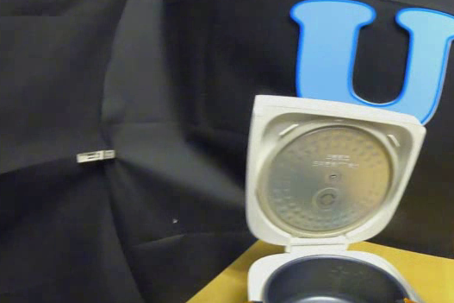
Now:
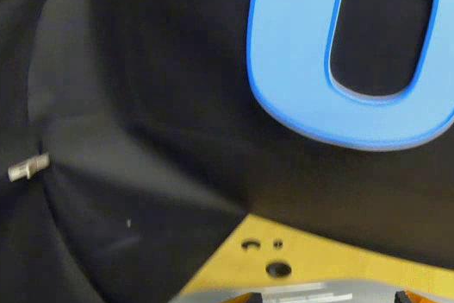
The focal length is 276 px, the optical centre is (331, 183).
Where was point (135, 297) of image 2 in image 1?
[168, 288]
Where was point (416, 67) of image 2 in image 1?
[404, 81]
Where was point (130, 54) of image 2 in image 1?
[198, 75]
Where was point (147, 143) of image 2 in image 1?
[202, 148]
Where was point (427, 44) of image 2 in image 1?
[409, 66]
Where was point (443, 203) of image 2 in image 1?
[437, 183]
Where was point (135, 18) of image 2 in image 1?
[205, 47]
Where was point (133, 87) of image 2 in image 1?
[197, 101]
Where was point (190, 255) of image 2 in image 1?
[225, 254]
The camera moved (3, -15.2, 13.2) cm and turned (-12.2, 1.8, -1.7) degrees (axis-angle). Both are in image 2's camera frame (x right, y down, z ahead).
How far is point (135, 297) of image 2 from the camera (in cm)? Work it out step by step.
Same point in image 1: (168, 288)
Lens distortion: too large to triangulate
Depth by eye: about 55.5 cm
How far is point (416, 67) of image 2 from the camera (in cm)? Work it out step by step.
Same point in image 1: (404, 81)
Lens distortion: too large to triangulate
Depth by eye: about 28.8 cm
